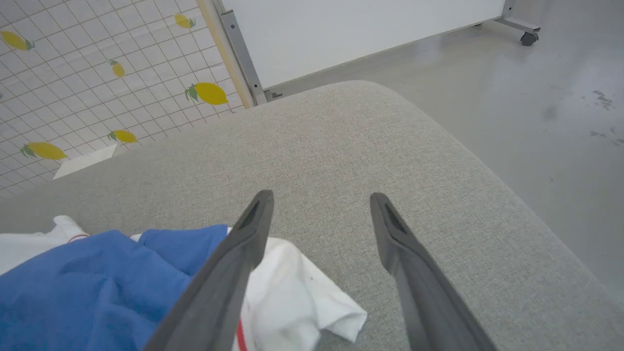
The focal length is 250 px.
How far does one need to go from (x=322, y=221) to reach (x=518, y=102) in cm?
99.9

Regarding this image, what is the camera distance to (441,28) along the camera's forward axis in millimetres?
1043

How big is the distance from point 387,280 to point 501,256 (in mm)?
95

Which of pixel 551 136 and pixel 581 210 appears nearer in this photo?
pixel 581 210

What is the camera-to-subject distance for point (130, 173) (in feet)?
1.05

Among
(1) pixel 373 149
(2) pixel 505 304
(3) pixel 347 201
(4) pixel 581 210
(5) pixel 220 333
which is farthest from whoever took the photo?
(4) pixel 581 210

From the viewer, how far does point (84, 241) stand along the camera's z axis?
0.634 feet

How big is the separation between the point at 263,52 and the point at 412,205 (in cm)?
90.3

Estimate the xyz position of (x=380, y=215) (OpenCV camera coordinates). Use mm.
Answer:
(27, 16, 95)

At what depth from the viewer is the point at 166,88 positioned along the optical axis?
0.75 metres

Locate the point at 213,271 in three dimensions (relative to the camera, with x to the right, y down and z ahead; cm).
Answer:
(-2.6, 2.6, 6.5)

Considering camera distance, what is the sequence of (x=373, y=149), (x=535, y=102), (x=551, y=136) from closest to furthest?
(x=373, y=149)
(x=551, y=136)
(x=535, y=102)

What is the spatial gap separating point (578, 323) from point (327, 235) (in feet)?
0.61

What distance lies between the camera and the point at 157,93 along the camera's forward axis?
0.75 metres

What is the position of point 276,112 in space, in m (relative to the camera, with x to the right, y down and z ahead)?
(-0.052, -0.093, 0.366)

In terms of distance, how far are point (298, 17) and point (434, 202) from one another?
89.8 centimetres

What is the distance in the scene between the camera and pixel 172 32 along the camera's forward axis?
0.65 meters

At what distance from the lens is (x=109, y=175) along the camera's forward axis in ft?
1.07

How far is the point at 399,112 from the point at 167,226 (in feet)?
1.00

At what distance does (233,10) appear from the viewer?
0.81 meters

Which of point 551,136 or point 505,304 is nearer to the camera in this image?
point 505,304

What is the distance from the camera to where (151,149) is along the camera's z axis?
355 millimetres

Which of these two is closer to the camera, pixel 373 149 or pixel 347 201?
pixel 347 201
